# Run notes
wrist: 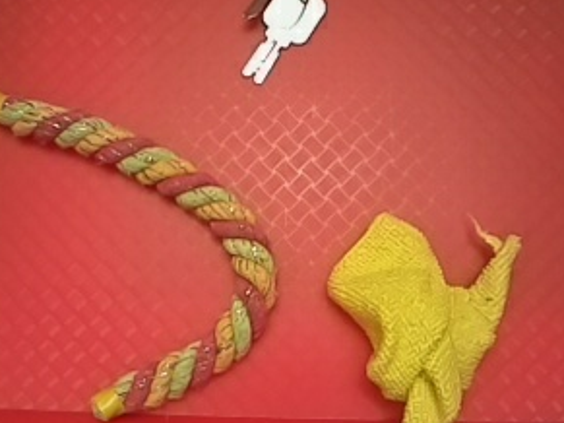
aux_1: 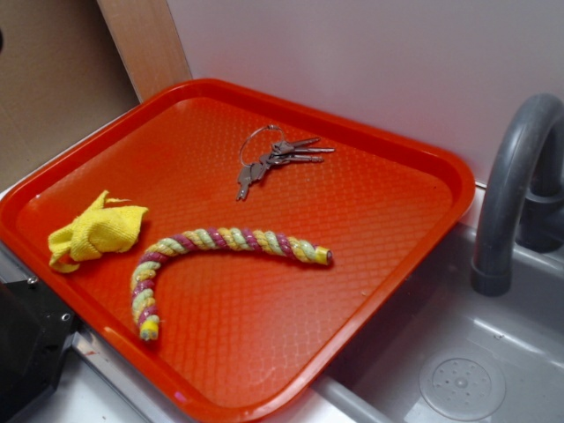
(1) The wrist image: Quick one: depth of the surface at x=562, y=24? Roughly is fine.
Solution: 0.31 meters.
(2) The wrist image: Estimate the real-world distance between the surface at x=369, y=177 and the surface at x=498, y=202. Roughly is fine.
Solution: 0.06 meters.
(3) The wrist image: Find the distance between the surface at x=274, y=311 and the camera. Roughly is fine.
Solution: 0.28 meters.
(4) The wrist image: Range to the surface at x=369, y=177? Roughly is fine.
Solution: 0.29 meters.
